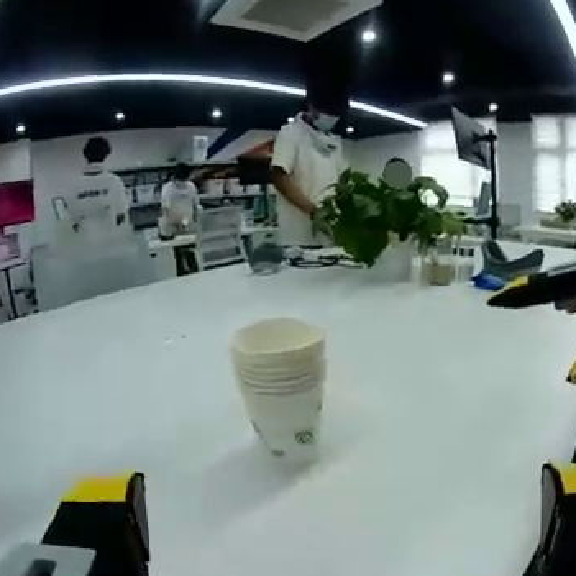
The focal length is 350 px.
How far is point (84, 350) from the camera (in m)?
0.529
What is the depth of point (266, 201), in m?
4.441
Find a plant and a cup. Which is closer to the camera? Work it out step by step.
Plant: at (363, 212), depth ≈ 82.0 cm
Cup: at (276, 353), depth ≈ 22.9 cm
Depths: 22.9 < 82.0
Closer to the camera: cup
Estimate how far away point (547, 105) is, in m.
4.160
